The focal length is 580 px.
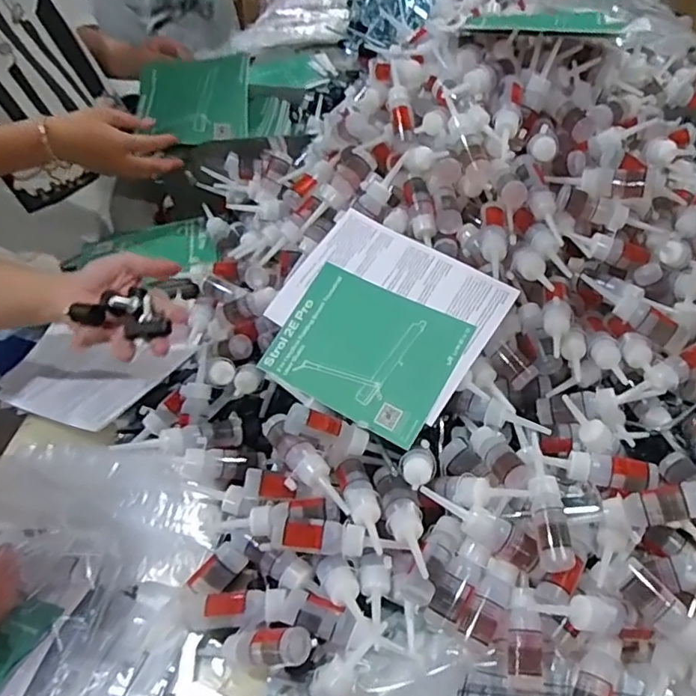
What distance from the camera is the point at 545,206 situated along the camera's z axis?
22.03 inches

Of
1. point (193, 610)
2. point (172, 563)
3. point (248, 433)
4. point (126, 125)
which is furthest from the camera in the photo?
point (126, 125)

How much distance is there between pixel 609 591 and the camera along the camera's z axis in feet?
1.309

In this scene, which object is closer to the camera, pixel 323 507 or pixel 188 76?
pixel 323 507

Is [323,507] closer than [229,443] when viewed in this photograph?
Yes

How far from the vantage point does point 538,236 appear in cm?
55.4

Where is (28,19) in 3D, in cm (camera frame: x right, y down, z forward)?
(-40.9, -42.8, 85.3)

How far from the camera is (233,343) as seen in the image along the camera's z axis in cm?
65.1

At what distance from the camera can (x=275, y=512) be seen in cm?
48.7

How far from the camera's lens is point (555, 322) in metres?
0.502

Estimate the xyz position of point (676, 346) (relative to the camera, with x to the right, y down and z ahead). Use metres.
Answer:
(0.300, -0.001, 0.489)

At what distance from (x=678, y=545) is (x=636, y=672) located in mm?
101

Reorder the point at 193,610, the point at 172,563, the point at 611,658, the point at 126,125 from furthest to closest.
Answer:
the point at 126,125 → the point at 172,563 → the point at 193,610 → the point at 611,658

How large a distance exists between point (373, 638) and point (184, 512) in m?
0.213

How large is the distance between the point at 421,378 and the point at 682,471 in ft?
0.765

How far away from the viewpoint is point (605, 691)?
0.380 meters

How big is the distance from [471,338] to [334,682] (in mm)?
289

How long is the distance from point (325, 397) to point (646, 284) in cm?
32.8

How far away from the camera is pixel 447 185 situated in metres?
0.598

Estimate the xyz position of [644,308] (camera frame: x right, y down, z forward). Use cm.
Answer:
(27.1, -3.5, 49.5)

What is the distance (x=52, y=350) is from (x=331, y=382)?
0.433 meters

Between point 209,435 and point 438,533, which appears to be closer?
point 438,533

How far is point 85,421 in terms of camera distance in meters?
0.635
